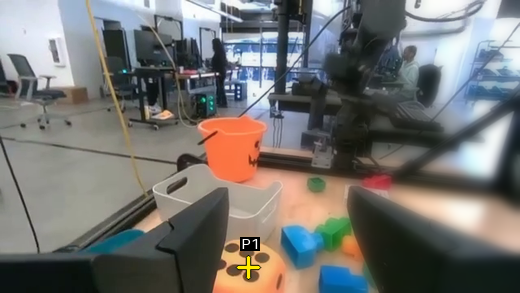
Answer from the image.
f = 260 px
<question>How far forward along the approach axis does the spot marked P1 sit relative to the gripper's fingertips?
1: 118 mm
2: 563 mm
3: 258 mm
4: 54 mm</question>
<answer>1</answer>
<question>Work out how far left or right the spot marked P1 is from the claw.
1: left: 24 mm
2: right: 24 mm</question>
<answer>1</answer>
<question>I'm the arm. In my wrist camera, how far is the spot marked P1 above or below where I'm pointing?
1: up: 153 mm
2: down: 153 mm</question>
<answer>2</answer>
